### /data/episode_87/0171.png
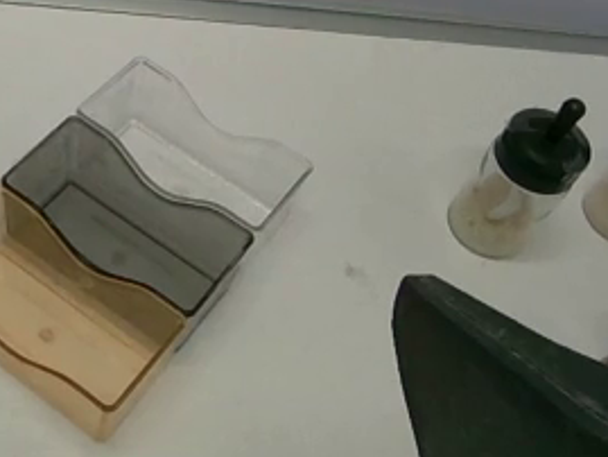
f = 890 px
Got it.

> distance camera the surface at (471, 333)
4.7 inches
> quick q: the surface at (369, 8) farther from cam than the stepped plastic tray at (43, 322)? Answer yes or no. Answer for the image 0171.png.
yes
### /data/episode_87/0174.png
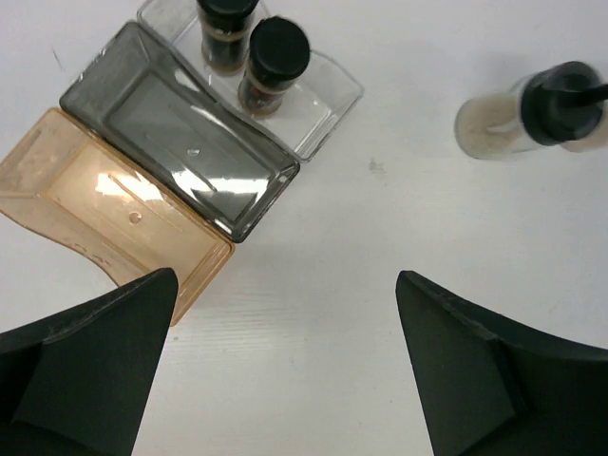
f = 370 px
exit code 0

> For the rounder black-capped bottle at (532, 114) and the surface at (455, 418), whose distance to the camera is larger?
the rounder black-capped bottle at (532, 114)
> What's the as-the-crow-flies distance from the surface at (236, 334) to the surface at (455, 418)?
11.1 inches
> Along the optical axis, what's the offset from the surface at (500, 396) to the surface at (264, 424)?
11.5 inches
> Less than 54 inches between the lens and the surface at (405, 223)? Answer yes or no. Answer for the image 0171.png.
yes
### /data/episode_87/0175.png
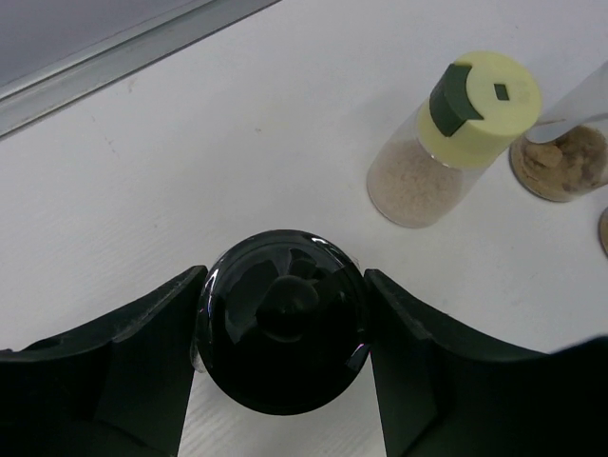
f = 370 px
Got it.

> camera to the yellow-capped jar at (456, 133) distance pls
6.6 inches
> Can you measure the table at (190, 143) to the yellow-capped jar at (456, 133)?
6.8 inches
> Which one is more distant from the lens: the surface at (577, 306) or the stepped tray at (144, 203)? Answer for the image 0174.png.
the surface at (577, 306)
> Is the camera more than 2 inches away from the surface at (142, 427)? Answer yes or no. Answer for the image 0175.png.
yes
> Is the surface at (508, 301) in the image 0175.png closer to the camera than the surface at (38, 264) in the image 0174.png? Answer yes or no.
yes
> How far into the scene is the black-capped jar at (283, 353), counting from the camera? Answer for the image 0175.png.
4.6 inches
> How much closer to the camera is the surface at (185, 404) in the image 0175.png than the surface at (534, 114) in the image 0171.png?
20.8 inches
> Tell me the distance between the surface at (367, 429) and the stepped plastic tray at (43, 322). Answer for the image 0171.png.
9.0 inches
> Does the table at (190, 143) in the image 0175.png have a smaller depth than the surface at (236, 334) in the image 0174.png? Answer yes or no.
yes
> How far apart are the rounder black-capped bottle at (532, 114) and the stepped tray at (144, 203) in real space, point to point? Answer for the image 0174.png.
13.0 inches
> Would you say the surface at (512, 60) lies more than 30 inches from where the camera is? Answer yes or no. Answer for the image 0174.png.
no
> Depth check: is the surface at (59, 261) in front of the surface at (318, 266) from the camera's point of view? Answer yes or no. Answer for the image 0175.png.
no
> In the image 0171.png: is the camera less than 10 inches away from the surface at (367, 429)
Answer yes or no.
no
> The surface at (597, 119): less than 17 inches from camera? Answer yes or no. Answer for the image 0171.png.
no
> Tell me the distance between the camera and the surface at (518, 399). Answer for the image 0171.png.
4.1 inches
